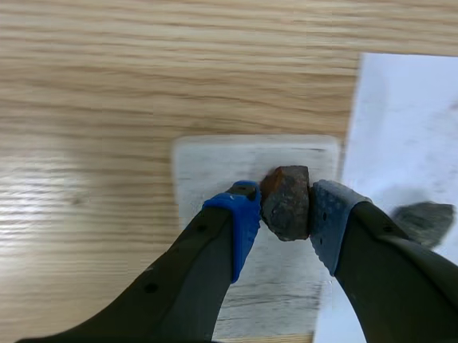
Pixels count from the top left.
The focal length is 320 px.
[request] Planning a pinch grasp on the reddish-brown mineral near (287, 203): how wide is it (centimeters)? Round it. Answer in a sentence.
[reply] Edge to edge, the reddish-brown mineral near (287, 203) spans 2 cm.
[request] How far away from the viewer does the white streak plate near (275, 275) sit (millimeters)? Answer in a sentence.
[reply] In camera coordinates, the white streak plate near (275, 275) has a depth of 136 mm.
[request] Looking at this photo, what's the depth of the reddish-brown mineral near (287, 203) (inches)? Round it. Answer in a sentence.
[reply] Along the camera's viewing axis, the reddish-brown mineral near (287, 203) is 5 in out.
